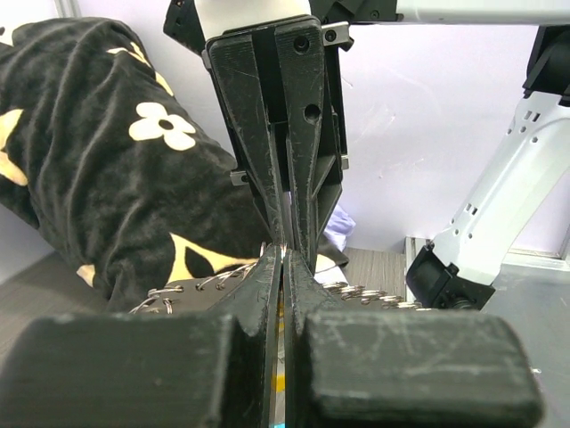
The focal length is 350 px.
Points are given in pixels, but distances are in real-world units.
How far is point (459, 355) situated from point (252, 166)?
15.5cm

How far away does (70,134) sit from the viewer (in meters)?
0.483

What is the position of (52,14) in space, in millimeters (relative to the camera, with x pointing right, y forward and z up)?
(-468, 694, 403)

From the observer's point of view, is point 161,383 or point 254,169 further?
point 254,169

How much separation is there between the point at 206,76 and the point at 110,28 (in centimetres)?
18.7

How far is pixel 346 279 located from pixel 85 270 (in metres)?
0.417

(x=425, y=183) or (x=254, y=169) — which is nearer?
(x=254, y=169)

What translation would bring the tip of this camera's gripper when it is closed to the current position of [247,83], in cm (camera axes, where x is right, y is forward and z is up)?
(-1.7, 2.3, 8.2)

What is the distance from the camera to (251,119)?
17.6 centimetres

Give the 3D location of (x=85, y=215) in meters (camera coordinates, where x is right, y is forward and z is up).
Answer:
(-0.278, 0.482, 0.000)

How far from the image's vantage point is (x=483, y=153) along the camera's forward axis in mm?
640

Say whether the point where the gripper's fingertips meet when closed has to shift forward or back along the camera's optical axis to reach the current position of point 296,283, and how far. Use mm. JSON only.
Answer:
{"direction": "back", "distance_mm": 49}

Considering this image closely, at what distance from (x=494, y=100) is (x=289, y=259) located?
2.076 ft

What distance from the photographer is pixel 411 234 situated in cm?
74.1

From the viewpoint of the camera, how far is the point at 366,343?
0.107ft

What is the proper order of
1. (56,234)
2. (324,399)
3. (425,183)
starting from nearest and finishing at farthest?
(324,399)
(56,234)
(425,183)

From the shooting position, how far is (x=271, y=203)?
6.87 inches

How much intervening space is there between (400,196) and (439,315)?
0.716 meters

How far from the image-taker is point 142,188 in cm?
47.3

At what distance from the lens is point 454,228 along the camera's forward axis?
385mm

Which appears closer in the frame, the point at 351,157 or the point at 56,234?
the point at 56,234

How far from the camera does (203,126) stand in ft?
2.515

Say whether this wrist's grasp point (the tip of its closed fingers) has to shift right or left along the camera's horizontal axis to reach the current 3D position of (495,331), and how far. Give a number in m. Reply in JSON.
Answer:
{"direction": "right", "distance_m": 0.023}

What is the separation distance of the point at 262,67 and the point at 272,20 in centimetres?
2.2

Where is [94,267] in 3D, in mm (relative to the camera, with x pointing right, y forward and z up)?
(-274, 500, -75)

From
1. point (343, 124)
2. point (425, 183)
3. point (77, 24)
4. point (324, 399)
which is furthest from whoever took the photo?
point (425, 183)

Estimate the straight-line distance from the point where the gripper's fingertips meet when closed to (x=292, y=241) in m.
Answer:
0.029
